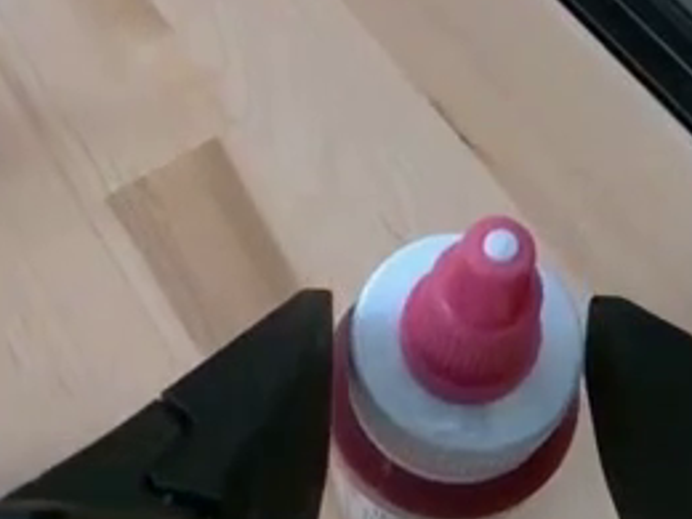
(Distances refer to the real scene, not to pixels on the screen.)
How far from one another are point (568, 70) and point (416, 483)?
0.515 feet

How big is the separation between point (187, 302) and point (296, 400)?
133 mm

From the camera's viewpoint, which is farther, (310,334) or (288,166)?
(288,166)

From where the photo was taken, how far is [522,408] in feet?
0.320

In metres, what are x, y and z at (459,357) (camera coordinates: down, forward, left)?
(0.010, 0.092, -0.012)

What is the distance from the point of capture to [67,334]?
0.675 ft

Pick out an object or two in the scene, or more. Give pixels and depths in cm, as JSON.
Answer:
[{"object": "red food coloring bottle", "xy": [459, 421], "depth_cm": 9.8}]

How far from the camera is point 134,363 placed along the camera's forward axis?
0.203 m

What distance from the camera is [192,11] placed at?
0.241 metres

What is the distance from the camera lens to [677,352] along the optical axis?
86 mm

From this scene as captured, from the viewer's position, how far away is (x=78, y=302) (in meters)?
0.209

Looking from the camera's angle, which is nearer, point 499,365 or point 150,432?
point 150,432

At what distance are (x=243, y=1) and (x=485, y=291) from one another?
18.0cm

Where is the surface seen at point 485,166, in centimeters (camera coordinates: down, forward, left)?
(-2.4, 22.3, -3.7)

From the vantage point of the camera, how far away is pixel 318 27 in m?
0.239

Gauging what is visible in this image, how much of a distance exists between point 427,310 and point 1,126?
0.172m

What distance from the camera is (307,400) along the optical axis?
8.4cm

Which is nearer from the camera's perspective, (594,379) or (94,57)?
(594,379)
